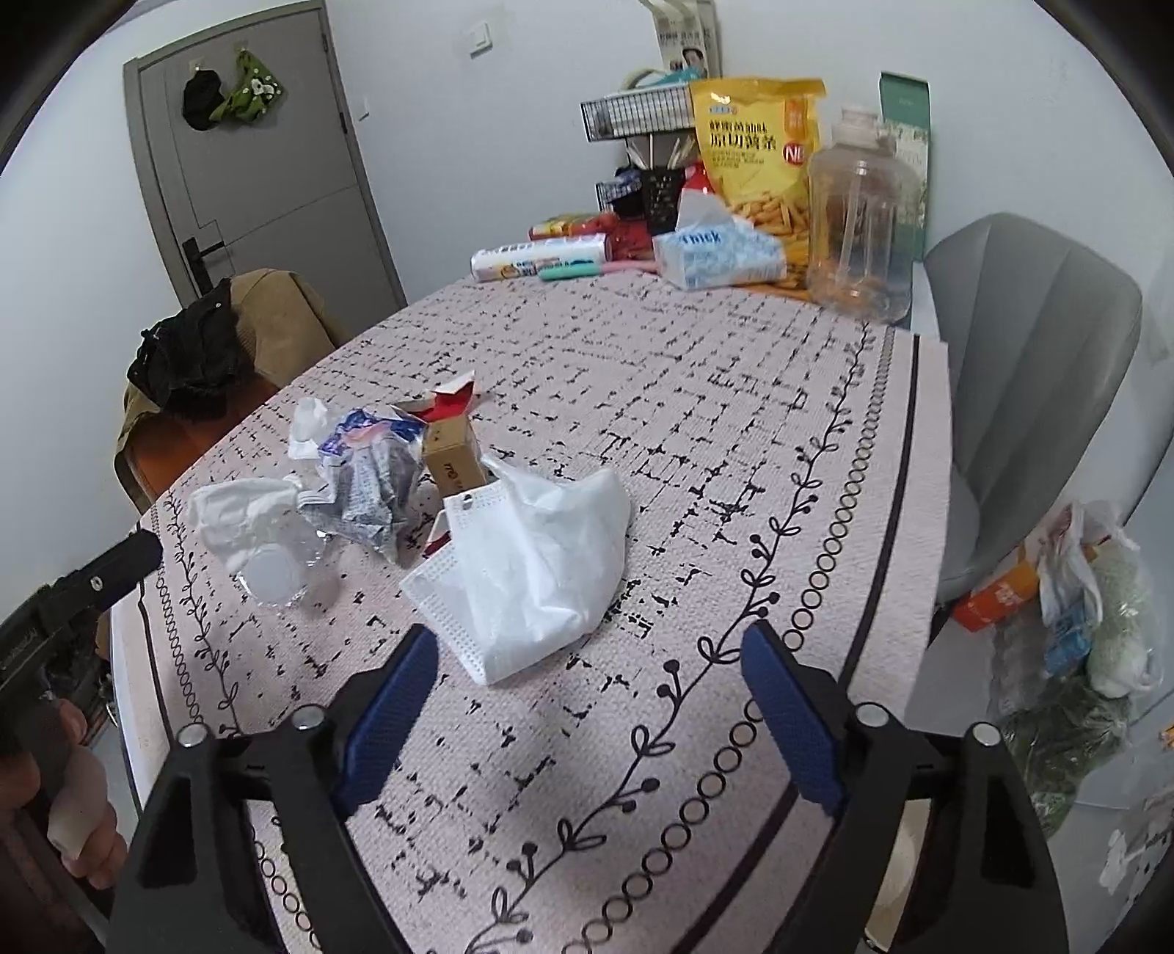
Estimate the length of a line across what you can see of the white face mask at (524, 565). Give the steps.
Real span ≈ 7.6 cm
Opposite edges: (449, 525), (606, 609)
Span in the image = √((606 − 449)² + (609 − 525)²) = 178 px
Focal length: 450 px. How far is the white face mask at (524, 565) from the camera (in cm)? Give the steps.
Distance = focal length × real span / span in the image = 450 × 7.6 / 178 = 19.2 cm
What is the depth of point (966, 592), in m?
0.469
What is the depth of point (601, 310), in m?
0.442
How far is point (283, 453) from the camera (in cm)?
35.4
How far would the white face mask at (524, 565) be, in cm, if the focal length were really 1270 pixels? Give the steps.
Distance = focal length × real span / span in the image = 1270 × 7.6 / 178 = 54.2 cm
